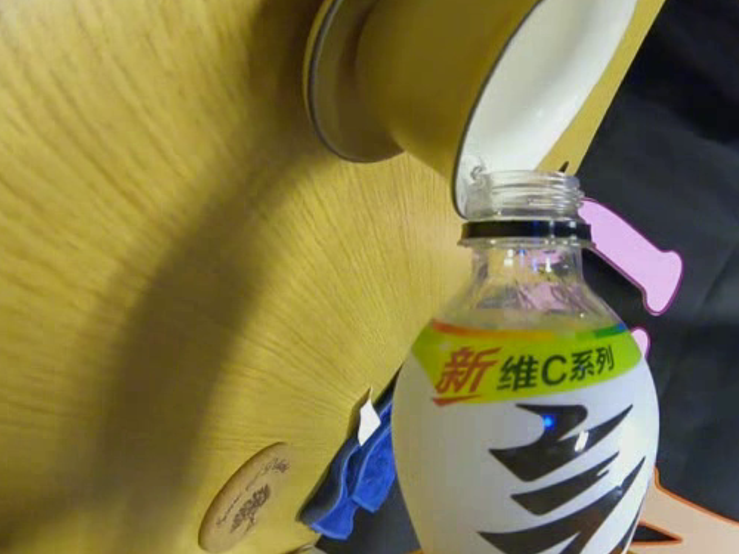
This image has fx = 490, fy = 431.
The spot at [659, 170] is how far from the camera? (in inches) 27.9 inches
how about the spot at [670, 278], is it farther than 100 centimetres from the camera No
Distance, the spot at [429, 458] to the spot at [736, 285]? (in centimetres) 80.0 centimetres
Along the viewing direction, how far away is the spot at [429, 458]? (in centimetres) 8.5 centimetres
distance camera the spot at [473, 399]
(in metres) 0.080 metres
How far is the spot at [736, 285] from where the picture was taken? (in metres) 0.619 metres
